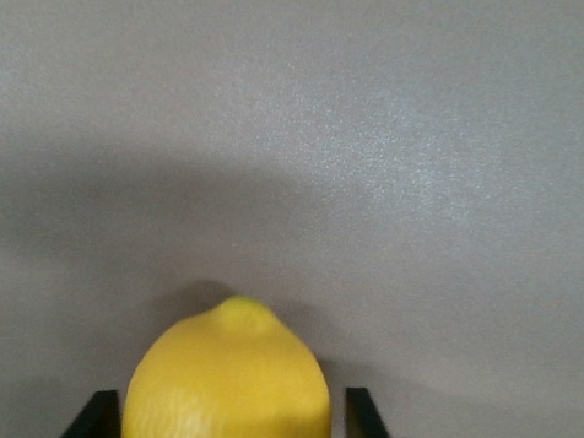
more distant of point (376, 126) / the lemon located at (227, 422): point (376, 126)
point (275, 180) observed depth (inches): 6
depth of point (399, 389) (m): 0.17
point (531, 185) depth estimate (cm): 17
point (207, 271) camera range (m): 0.16
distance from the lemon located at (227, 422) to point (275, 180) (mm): 79
